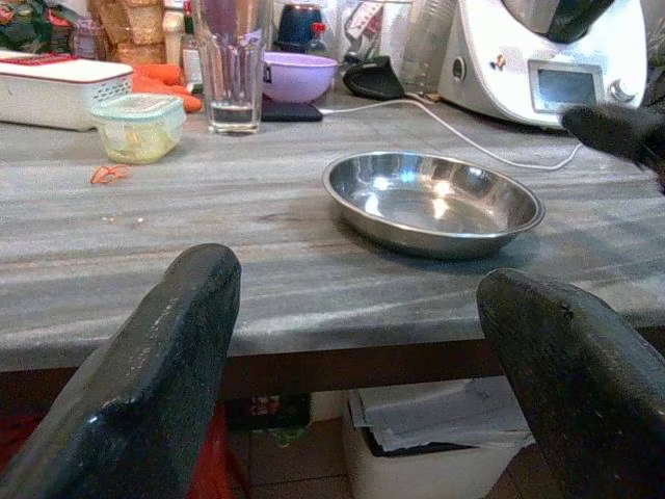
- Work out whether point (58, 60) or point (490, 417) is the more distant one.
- point (490, 417)
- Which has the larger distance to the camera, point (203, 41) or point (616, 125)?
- point (203, 41)
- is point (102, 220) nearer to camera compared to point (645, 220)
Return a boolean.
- true
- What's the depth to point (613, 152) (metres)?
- 0.268 m
